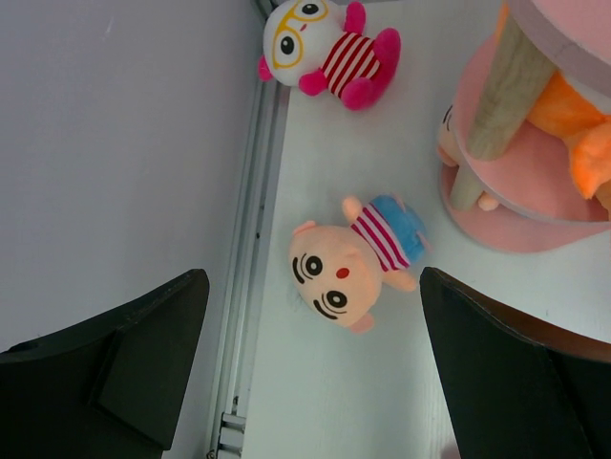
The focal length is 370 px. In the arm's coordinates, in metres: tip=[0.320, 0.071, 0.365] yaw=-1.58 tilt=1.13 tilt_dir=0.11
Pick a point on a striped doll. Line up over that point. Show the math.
Striped doll: at (317, 50)
Going straight down, the gripper lands at: (382, 309)
Offset right in the picture ≈ -0.062 m
Offset up in the picture ≈ 0.326 m
Picture right, in the arm's axes = (cos(yaw), sin(yaw)) = (cos(-1.58), sin(-1.58)) = (-0.009, -1.000)
Picture up, in the arm's axes = (-sin(yaw), cos(yaw)) = (1.000, -0.009)
Move = offset right × picture right + offset up × picture up = -0.062 × (-0.009, -1.000) + 0.326 × (1.000, -0.009) = (0.327, 0.059) m
New position = tip + move = (0.320, 0.071) + (0.327, 0.059) = (0.647, 0.130) m
Length of the move = √(0.327² + 0.059²) = 0.332 m
Already lined up (within 0.02 m)? 0.332 ≥ 0.02, so no
